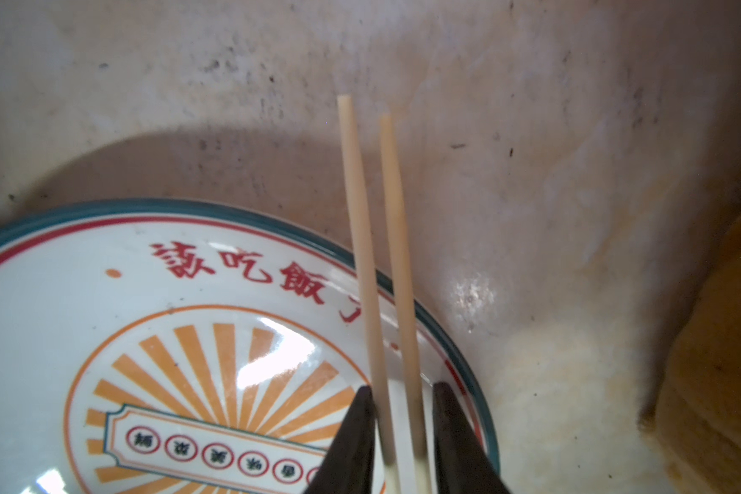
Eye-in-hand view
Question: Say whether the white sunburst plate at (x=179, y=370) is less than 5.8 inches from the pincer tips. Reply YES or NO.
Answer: YES

